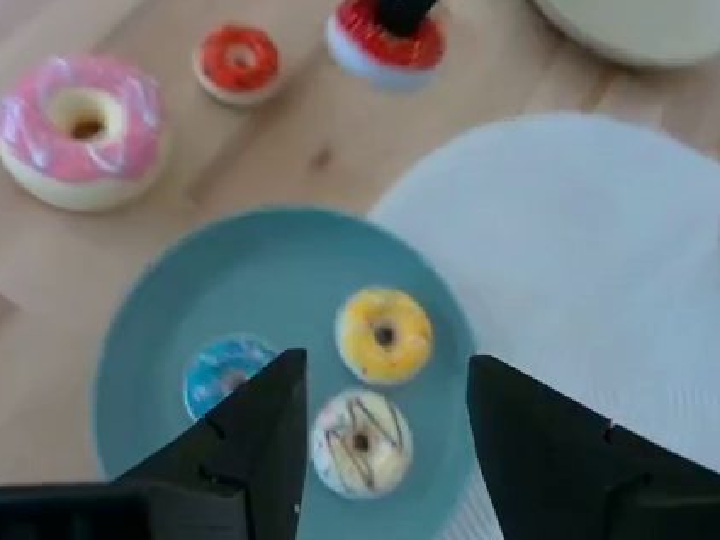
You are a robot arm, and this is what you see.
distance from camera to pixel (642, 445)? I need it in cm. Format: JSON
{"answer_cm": 7.0}
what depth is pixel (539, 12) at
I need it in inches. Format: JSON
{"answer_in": 16.2}
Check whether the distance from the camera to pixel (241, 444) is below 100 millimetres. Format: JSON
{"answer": true}
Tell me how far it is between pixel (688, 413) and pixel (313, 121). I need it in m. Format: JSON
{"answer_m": 0.291}
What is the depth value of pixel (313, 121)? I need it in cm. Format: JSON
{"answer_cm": 34.0}
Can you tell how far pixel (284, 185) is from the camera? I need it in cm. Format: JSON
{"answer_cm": 32.2}
